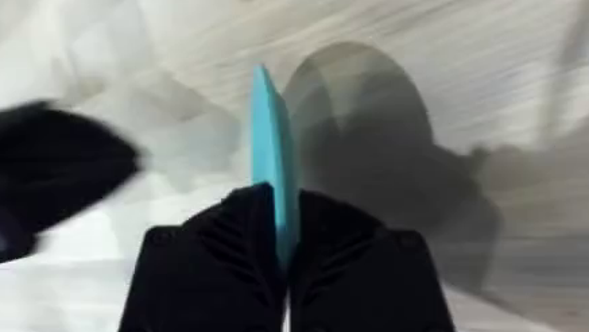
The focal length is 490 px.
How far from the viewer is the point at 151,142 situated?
14.43 inches

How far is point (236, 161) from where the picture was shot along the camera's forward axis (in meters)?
0.31

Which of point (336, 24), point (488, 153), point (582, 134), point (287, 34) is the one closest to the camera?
point (582, 134)

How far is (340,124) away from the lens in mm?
247

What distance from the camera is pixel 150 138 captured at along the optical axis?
0.37 meters

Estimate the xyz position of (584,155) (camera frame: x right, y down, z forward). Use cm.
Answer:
(10.4, -0.4, 17.9)

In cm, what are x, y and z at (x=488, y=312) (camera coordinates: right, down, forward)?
(8.6, 6.5, 22.1)

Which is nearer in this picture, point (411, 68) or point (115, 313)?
point (411, 68)

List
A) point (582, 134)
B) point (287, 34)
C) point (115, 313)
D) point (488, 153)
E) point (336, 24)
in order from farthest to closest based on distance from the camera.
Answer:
point (115, 313) > point (287, 34) > point (336, 24) > point (488, 153) > point (582, 134)

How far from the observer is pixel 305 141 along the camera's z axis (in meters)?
0.27

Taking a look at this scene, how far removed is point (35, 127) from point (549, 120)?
0.23m

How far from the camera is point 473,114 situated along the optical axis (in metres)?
0.20

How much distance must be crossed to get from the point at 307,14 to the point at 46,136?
0.463 feet

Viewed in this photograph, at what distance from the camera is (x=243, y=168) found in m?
0.30

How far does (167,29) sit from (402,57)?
6.73 inches

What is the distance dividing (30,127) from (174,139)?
118 millimetres

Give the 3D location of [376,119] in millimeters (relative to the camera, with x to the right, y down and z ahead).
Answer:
(38, -22, 232)

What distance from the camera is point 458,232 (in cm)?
22.0

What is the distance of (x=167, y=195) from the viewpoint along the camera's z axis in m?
0.37

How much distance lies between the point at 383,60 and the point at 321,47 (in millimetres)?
35

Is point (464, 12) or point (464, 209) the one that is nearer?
point (464, 12)

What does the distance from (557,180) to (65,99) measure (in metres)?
0.41

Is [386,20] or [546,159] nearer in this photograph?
[546,159]
